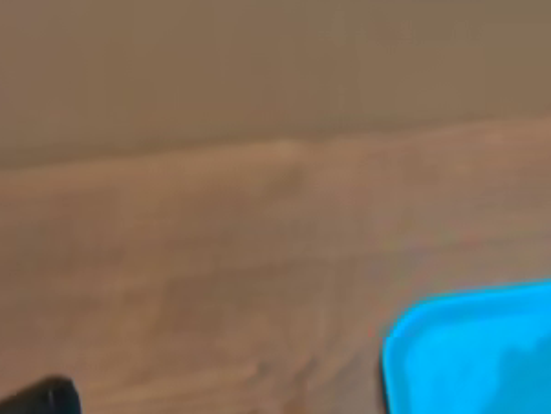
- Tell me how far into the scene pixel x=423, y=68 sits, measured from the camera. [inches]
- The camera is 21.4 in from pixel x=423, y=68.
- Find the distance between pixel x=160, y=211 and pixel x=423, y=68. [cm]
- About 27.3 cm apart.
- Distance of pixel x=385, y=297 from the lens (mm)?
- Close to 433 mm.
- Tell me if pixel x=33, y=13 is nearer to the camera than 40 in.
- Yep.
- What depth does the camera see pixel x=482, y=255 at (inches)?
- Its depth is about 17.4 in.
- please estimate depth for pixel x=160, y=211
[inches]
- Depth: 21.4 in.
